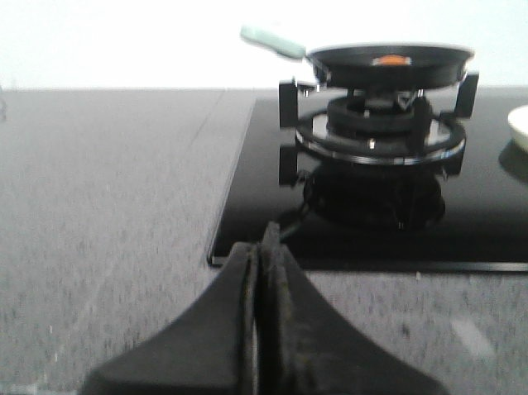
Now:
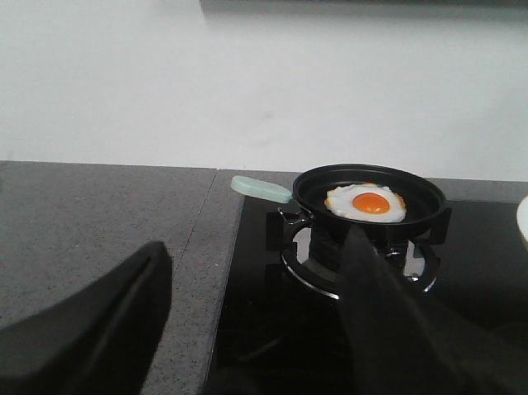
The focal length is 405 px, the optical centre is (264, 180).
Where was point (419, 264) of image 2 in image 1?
[445, 136]
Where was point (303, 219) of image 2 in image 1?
[318, 89]
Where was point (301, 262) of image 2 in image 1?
[319, 137]
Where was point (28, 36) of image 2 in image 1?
out of view
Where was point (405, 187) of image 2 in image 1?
[427, 60]
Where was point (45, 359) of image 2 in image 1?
on the gripper
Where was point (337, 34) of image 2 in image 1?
out of view
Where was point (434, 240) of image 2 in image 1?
[460, 112]
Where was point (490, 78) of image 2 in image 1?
out of view
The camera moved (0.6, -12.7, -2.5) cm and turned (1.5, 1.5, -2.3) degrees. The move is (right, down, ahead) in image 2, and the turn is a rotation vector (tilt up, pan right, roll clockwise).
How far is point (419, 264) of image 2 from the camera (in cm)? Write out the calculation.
Match in image 1: (445, 136)
Lens distortion: small
Corrected for the turn = (445, 136) rotated by (-1.5, -1.5, 2.3) degrees = (433, 154)
Disparity in y = 154 - 264 = -110 px
Pixels from centre = 154 - 180 = -26 px
Depth = (focal length * move down - pixels from centre * move ahead) / disparity = (405 * (-12.7) - (-26) * (-2.5)) / (-110) = (-5143.5 - 65) / (-110) = -5208.5 / (-110) = 47.4 cm
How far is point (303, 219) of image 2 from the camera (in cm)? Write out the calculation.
Match in image 1: (318, 89)
Lens distortion: small
Corrected for the turn = (318, 89) rotated by (-1.5, -1.5, 2.3) degrees = (310, 102)
Disparity in y = 102 - 219 = -117 px
Pixels from centre = 102 - 180 = -78 px
Depth = (focal length * move down - pixels from centre * move ahead) / disparity = (405 * (-12.7) - (-78) * (-2.5)) / (-117) = (-5143.5 - 195) / (-117) = -5338.5 / (-117) = 45.6 cm
